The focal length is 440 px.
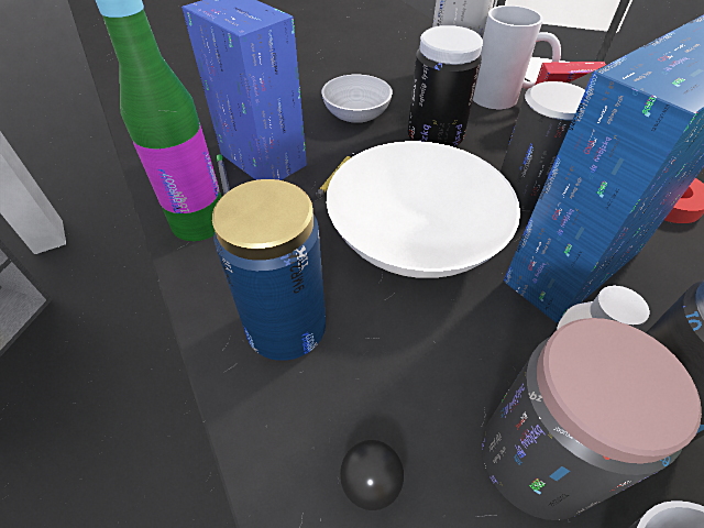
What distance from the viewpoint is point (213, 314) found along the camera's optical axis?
40.5 cm

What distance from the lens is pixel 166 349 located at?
1.365 metres

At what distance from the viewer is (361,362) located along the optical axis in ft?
1.228

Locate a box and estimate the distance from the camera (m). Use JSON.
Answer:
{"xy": [615, 172], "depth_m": 0.289}

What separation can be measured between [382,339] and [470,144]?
31.8 cm

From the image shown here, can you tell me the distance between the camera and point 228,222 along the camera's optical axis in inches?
10.93

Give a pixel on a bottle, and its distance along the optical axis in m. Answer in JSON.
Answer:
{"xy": [162, 123], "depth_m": 0.361}

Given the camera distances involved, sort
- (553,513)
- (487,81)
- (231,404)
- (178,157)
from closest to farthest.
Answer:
(553,513), (231,404), (178,157), (487,81)

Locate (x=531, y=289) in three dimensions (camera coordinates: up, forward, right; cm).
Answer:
(-2.4, 40.4, 16.5)

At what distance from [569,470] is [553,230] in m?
0.188

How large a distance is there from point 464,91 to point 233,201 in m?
0.337

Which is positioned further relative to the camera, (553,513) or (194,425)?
(194,425)

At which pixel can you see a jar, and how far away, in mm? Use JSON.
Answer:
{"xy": [444, 85], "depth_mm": 495}

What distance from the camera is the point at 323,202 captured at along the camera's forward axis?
503 mm

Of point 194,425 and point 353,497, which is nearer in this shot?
point 353,497

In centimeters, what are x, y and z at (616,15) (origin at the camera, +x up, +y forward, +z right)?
(81.4, 144.9, 86.8)

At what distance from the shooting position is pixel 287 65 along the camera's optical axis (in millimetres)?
442

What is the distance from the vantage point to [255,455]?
0.325 metres

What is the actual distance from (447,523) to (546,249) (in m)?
0.222

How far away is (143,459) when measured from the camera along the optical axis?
3.793 feet
